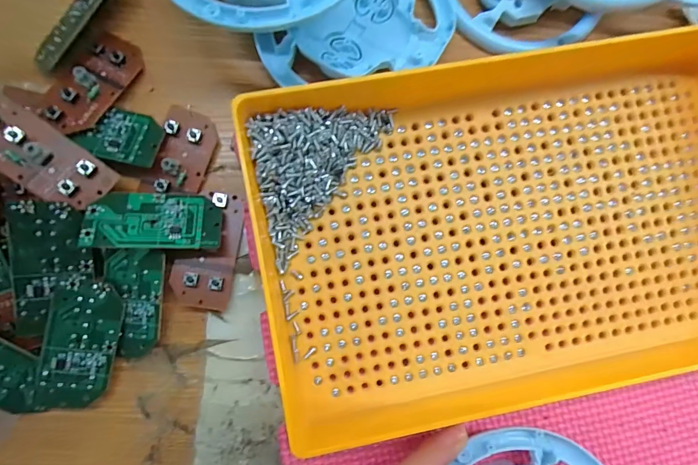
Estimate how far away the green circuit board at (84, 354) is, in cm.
17.0
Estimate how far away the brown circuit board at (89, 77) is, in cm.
18.0
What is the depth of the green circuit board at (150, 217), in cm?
17.2
